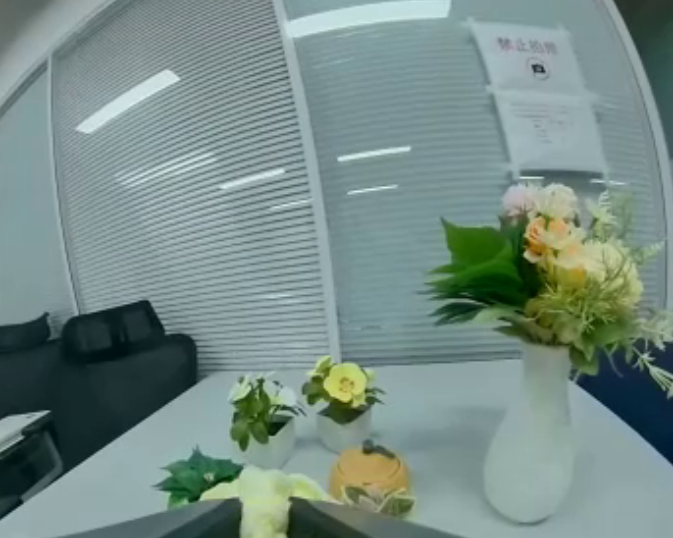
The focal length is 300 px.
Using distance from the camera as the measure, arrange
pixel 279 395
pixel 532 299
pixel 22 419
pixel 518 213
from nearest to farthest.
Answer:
pixel 532 299, pixel 518 213, pixel 279 395, pixel 22 419

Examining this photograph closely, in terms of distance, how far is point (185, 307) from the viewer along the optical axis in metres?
0.931

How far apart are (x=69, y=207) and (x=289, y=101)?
3.342 ft

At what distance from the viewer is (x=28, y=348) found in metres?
0.843

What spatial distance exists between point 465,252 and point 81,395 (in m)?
1.060

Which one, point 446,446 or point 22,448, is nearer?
point 446,446

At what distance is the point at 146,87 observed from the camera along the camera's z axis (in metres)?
0.947

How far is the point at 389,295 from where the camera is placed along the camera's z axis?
86.9 centimetres

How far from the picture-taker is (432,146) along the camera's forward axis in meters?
0.855

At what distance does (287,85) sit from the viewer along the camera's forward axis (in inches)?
35.14

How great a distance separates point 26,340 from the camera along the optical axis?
0.855 m

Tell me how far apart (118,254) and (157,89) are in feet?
2.104

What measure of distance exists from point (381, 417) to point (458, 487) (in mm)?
229

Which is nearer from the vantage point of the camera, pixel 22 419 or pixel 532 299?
pixel 532 299

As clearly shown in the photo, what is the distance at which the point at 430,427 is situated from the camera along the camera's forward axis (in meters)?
0.483

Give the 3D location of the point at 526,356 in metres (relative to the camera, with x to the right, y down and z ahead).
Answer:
(0.196, 0.076, 0.280)

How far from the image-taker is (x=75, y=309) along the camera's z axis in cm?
99.0

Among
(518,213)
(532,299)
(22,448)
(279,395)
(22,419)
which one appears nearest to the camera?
(532,299)

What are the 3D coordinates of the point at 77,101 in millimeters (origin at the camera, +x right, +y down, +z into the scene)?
(-1064, -845, 994)

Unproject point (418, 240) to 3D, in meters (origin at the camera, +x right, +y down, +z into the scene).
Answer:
(0.228, -0.082, 0.859)

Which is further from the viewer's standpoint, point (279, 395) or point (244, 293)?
point (244, 293)

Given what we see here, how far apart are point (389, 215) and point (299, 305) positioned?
365 millimetres

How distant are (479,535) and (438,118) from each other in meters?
0.935
